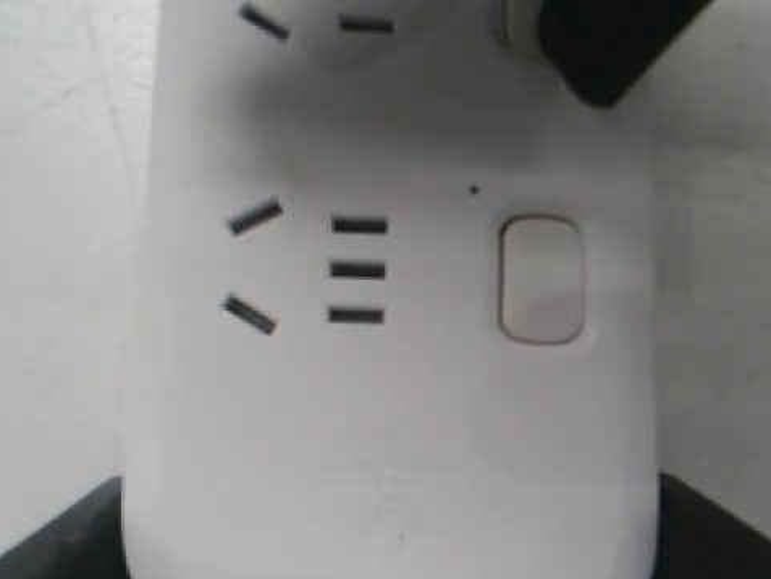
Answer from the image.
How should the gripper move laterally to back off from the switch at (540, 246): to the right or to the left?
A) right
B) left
B
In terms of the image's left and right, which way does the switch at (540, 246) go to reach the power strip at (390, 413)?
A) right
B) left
B
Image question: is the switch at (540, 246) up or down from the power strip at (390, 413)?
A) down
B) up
B
